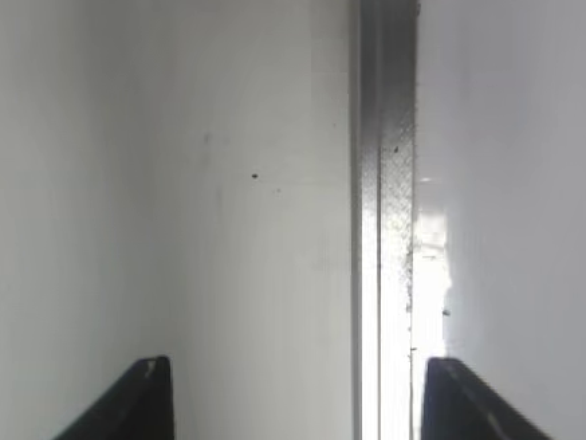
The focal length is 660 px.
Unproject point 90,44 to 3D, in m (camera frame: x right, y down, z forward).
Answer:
(-0.063, -0.054, 0.205)

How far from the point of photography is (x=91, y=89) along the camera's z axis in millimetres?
209

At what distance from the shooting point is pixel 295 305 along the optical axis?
0.22 m

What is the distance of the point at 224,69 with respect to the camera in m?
0.20

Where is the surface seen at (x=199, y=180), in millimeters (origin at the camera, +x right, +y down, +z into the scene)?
(-31, -13, 215)

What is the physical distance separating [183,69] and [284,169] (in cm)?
4.5

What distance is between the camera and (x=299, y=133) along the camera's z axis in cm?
20.9

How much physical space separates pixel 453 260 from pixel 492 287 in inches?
0.61

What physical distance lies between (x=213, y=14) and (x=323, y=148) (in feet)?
0.17

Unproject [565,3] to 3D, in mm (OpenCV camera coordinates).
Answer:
(77, -61, 192)

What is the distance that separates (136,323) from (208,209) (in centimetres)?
5.0

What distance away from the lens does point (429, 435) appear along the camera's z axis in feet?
0.37

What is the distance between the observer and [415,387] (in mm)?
224

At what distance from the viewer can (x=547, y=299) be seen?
0.704ft

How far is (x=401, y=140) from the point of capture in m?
0.20

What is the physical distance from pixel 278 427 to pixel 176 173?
3.87 inches

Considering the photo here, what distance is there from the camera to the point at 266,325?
8.93 inches

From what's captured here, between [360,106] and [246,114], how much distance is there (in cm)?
3.6
